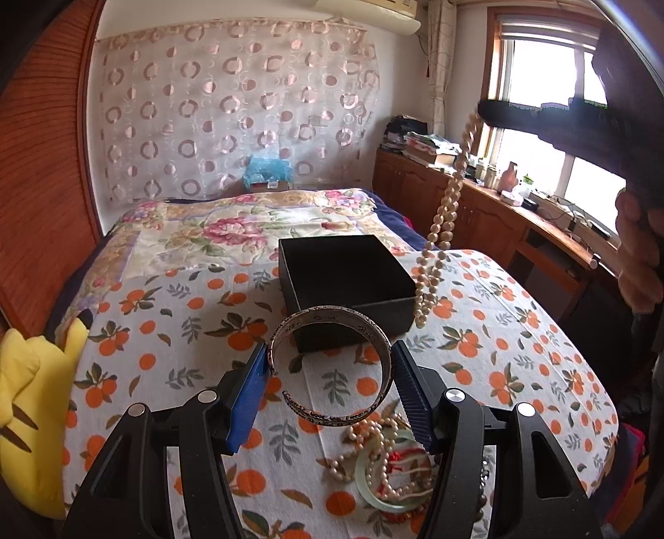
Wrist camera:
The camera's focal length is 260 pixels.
Input: Find the real distance, not the image one, between the spot at (469,180) and the spot at (328,429). Round it. Say it as you would aloud.
Output: One hundred eighty centimetres.
Input: what is distance of the spot at (391,116) to the camera
Round it. Say it as you would aloud.
Output: One hundred ninety-one centimetres.
Input: Depth to the spot at (344,191), please. Round it. Say it as you would aloud.
Output: One hundred forty-nine centimetres.
Input: Checking: how far is the spot at (252,484) from my camera right now? Round it. Say it as you would aloud.
Output: Fourteen centimetres.
Input: Measure the straight-line distance from the spot at (165,373) to the spot at (414,83). Round it. Say it as you would aloud.
Output: Two hundred sixty-four centimetres.
Input: What's the depth to the spot at (165,373)? Round it. Say it as you would aloud.
Output: Nineteen centimetres.
